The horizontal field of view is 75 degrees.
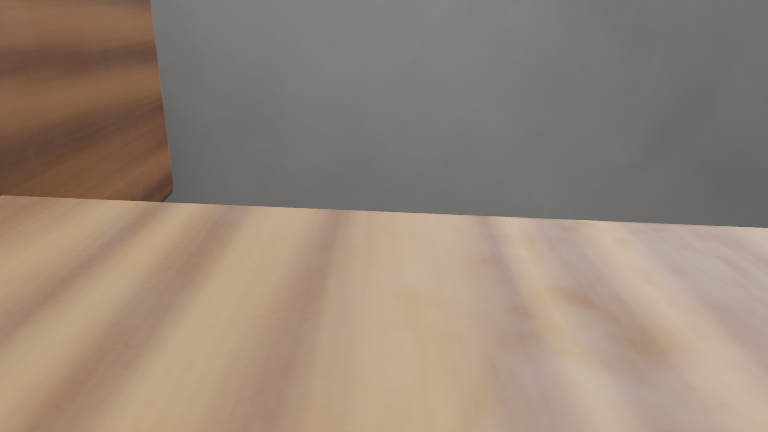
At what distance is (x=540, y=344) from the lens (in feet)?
0.43

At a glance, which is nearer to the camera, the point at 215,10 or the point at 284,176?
the point at 215,10

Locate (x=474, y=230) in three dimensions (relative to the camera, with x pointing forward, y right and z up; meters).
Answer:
(0.198, 0.036, -0.006)

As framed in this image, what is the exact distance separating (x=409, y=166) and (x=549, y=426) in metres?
1.22

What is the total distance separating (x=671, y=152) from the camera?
1.29m

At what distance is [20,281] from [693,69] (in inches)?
55.70

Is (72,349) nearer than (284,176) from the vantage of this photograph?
Yes

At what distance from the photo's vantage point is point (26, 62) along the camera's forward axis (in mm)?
240

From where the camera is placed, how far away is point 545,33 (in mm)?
1181

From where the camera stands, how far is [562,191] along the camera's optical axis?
1.34 meters

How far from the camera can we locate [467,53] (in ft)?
3.93

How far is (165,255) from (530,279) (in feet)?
0.40

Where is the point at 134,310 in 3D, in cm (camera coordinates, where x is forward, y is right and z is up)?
(13.8, -6.9, -2.6)

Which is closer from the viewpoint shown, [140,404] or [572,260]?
[140,404]

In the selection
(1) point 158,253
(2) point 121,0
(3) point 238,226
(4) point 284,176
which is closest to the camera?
(1) point 158,253

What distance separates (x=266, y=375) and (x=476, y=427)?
0.160 feet

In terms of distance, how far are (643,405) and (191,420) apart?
0.10 meters

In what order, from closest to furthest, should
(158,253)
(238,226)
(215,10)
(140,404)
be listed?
(140,404)
(158,253)
(238,226)
(215,10)

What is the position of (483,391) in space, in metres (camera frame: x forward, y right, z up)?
(0.115, 0.023, -0.040)

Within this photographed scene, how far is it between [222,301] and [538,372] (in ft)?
0.29

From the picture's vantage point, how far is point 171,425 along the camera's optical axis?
102 mm

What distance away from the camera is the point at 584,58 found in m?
1.20

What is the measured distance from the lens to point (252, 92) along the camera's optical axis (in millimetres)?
1235
